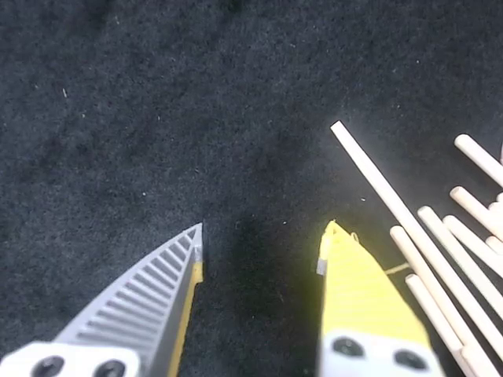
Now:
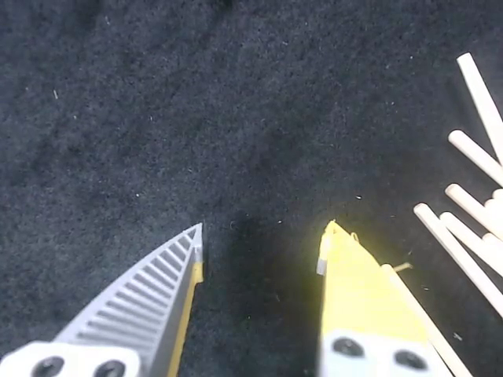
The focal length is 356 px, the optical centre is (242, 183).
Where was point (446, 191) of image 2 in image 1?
[451, 193]
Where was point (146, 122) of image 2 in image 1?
[154, 121]
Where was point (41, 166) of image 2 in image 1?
[49, 164]
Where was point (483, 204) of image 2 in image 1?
[487, 207]
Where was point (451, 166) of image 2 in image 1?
[456, 170]
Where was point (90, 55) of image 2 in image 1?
[100, 54]
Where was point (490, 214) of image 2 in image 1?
[494, 216]
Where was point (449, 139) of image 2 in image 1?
[455, 143]
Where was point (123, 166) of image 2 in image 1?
[131, 165]
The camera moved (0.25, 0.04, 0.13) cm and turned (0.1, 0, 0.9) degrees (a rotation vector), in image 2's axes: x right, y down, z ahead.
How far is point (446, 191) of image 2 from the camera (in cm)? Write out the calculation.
In image 1: (451, 193)
Lens distortion: small
Without the rotation = (451, 193) rotated by (-0.1, 0, -0.9) degrees = (451, 190)
Shift in x = 451 - 446 = 5 px, too small to triangulate
Depth ≈ 14.8 cm
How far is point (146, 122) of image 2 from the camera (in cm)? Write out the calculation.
In image 1: (154, 121)
Lens distortion: small
Without the rotation = (154, 121) rotated by (-0.1, 0, -0.9) degrees = (153, 123)
Shift in x = 153 - 146 = 7 px, too small to triangulate
Depth ≈ 14.6 cm
